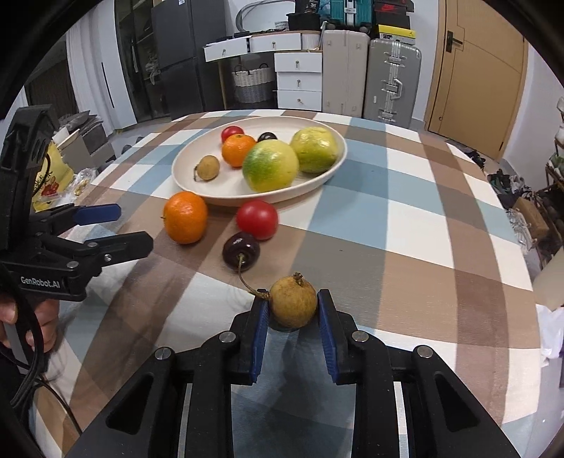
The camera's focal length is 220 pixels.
How long would a straight line from the red tomato seen at column 257, row 217 to the dark cherry seen at column 243, row 245 be (inches)? about 0.9 inches
Tell me if the dark cherry seen at column 243, row 245 is wider than 2 inches. no
Depth to the dark cherry seen at column 243, row 245, please. I need it in inches. about 5.5 inches
